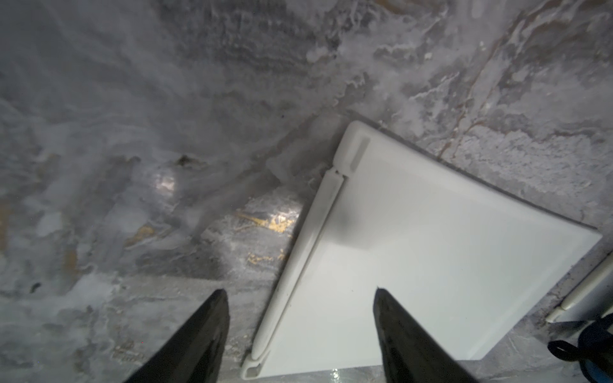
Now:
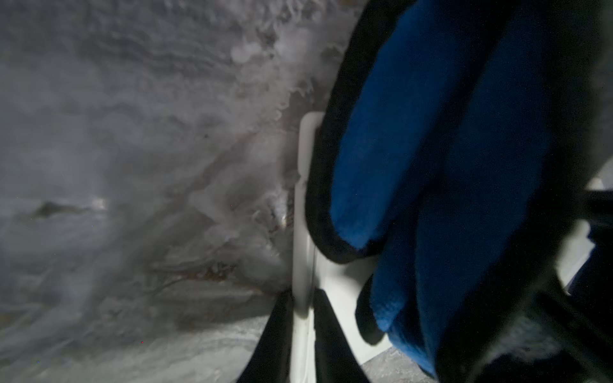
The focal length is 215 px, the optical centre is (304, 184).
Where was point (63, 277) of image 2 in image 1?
[184, 209]
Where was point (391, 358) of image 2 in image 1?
hidden
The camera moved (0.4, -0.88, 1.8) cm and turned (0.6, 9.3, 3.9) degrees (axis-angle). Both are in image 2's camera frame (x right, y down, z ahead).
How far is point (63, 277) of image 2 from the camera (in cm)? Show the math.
In image 1: (184, 209)
Lens distortion: small
With the camera's turn undone = (184, 209) rotated by (-0.6, -9.3, -3.9) degrees = (135, 225)
Shift in x = 135 − 63 = 72 px
Pixels from centre = 135 − 304 = -169 px
Depth = (focal length × move right − pixels from centre × move ahead) ÷ shift = (215 × 0.4 − (-169) × 1.8) ÷ 72 = (86 − (-304.2)) ÷ 72 = 390.2 ÷ 72 = 5.4 cm
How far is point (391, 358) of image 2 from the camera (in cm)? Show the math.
In image 1: hidden, so can't triangulate
Estimated depth ≈ 15.0 cm
